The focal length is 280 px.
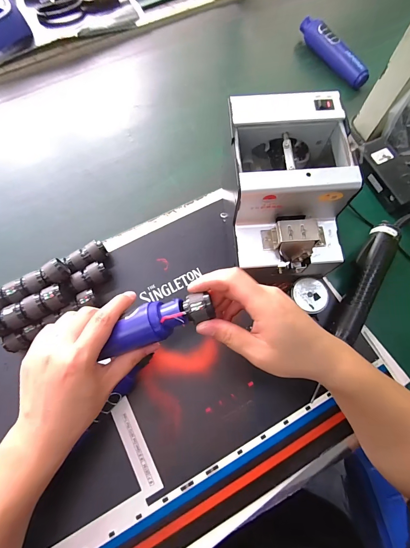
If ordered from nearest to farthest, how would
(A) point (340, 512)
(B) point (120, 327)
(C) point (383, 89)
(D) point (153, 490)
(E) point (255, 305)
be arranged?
(E) point (255, 305) < (B) point (120, 327) < (D) point (153, 490) < (C) point (383, 89) < (A) point (340, 512)

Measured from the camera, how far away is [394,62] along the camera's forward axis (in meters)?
0.371

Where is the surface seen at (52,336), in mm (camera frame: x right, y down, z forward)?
(-148, 61, 273)

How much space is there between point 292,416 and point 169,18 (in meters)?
0.757

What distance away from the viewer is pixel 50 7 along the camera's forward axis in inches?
22.49

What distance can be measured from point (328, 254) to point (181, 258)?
194 mm

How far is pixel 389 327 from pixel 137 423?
37.0 cm

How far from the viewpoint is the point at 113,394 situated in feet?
1.055

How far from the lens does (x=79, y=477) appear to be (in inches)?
12.96

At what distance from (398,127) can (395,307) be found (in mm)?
262

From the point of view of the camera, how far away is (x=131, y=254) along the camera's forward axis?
1.353 ft

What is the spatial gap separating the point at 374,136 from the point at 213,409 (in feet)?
1.568

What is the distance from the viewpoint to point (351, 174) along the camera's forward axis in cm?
28.3

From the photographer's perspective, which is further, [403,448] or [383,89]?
[383,89]

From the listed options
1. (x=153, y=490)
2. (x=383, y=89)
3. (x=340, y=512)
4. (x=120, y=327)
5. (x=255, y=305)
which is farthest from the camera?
(x=340, y=512)

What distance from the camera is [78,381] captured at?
0.250 m

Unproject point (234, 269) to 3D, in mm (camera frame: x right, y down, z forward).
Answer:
(27, -4, 256)

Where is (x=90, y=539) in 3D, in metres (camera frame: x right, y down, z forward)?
(-0.125, 0.289, 0.308)

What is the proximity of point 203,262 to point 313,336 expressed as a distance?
19.2cm

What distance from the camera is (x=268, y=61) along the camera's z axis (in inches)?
22.55

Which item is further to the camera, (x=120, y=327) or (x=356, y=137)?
(x=356, y=137)

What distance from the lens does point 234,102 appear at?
1.016ft

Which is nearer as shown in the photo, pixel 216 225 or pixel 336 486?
pixel 216 225
